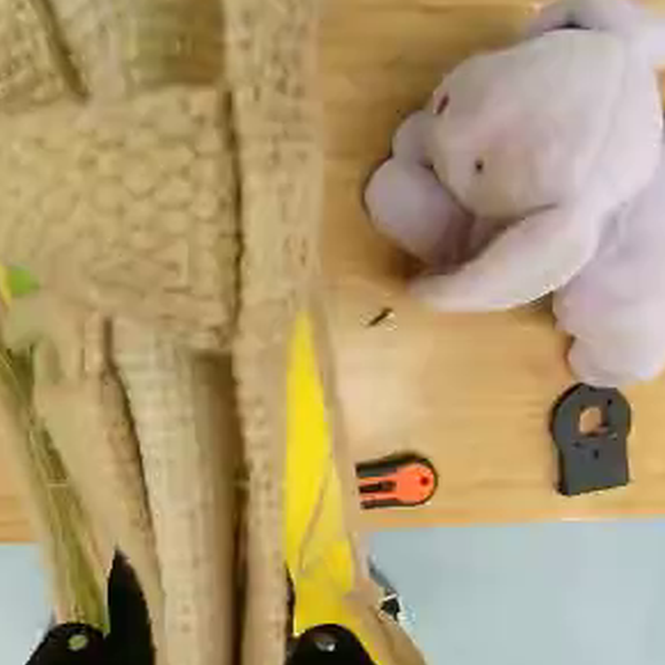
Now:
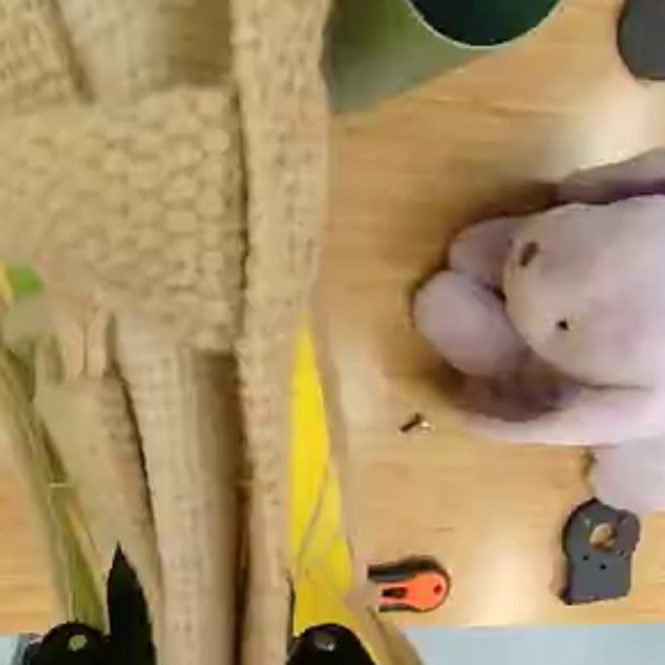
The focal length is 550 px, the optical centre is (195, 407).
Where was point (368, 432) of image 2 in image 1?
[337, 327]
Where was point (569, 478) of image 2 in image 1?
[549, 363]
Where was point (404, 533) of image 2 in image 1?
[386, 428]
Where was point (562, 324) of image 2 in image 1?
[478, 167]
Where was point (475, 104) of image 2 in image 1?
[401, 5]
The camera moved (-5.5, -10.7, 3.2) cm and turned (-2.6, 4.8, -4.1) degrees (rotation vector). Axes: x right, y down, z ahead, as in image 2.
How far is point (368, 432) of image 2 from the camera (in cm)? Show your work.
Match in image 1: (337, 327)
Lens distortion: small
Corrected for the turn = (337, 327) rotated by (2.6, -4.8, 4.1) degrees = (296, 312)
Disparity in y = 312 - 432 = -120 px
Pixels from centre = 312 - 407 = -95 px
Depth = (focal length * move down - pixels from centre * move ahead) / disparity = (550 * (-10.7) - (-95) * 3.2) / (-120) = (-5885 - (-304)) / (-120) = -5581 / (-120) = 46.5 cm
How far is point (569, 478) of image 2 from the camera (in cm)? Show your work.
Match in image 1: (549, 363)
Lens distortion: small
Corrected for the turn = (549, 363) rotated by (2.6, -4.8, 4.1) degrees = (491, 363)
Disparity in y = 363 - 478 = -115 px
Pixels from centre = 363 - 407 = -44 px
Depth = (focal length * move down - pixels from centre * move ahead) / disparity = (550 * (-10.7) - (-44) * 3.2) / (-115) = (-5885 - (-140.8)) / (-115) = -5744.2 / (-115) = 49.9 cm
